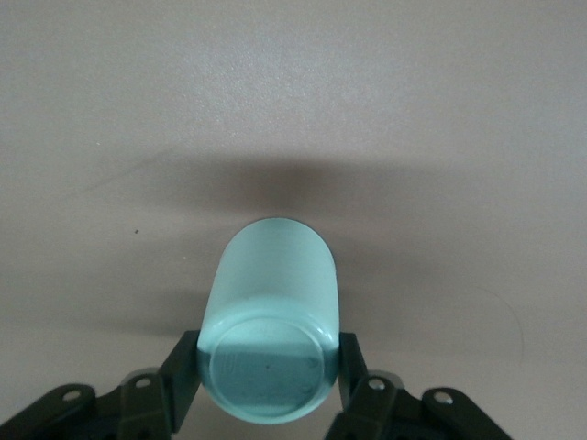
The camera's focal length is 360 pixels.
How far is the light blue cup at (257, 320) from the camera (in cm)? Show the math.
True span ≈ 5.4 cm
Endpoints: (204, 318), (338, 324)
Apparent span = √((338 - 204)² + (324 - 318)²) = 134 px
Depth = focal length · true span / apparent span = 360 · 5.4 / 134 = 14.5 cm
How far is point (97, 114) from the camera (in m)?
0.189
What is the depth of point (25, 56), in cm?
18.1
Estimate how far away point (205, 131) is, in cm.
19.2
